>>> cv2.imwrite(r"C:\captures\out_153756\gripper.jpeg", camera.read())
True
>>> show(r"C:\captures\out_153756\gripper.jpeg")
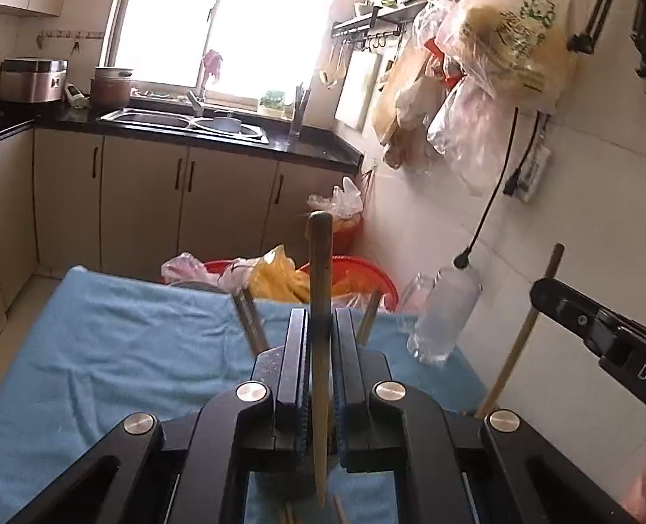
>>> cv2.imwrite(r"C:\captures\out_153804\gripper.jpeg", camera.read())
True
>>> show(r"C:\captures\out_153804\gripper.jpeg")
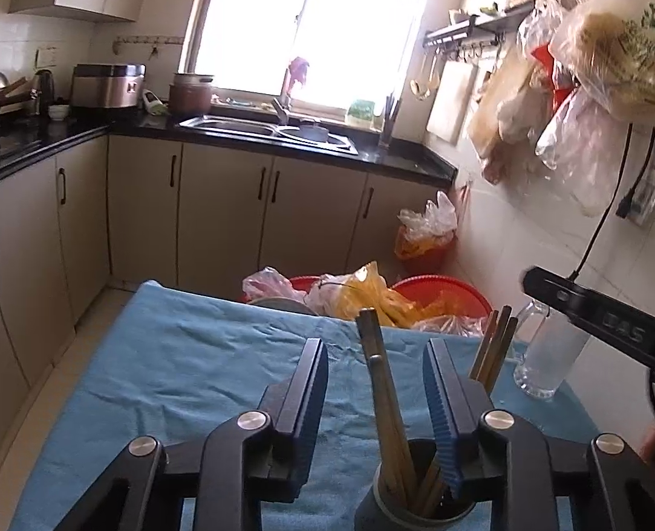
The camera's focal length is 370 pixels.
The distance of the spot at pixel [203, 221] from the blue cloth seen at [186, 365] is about 114 cm.
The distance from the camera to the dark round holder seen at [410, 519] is 21 cm.
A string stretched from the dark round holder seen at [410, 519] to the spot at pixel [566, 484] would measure 20 cm.
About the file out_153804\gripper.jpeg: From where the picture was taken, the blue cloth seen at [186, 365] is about 42 cm away.
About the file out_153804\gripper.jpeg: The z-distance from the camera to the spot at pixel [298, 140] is 144 cm.
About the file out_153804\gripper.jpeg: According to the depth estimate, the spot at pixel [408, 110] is 170 cm from the camera.
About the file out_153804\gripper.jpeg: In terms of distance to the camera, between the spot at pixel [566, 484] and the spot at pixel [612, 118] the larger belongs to the spot at pixel [612, 118].
